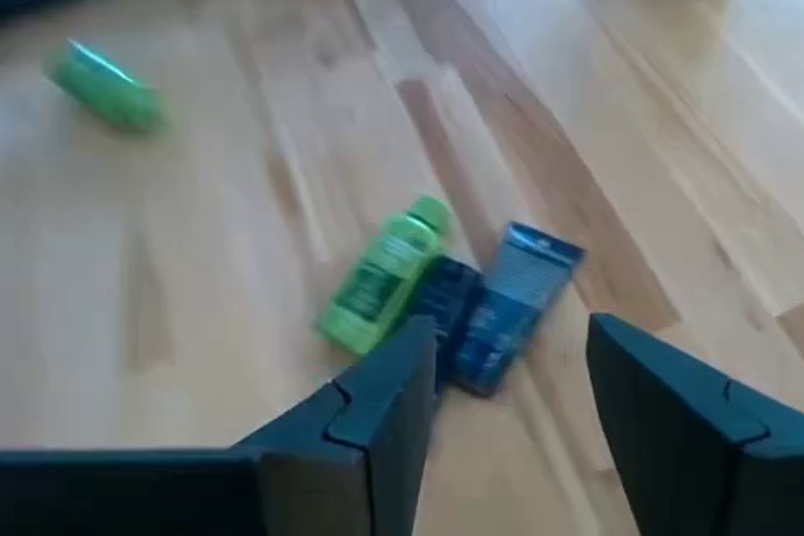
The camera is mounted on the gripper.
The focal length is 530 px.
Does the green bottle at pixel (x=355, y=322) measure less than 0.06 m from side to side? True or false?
True
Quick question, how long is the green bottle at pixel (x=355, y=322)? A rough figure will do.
That's around 10 cm.
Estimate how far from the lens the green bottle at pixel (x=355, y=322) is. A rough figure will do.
Looks like 27 cm.
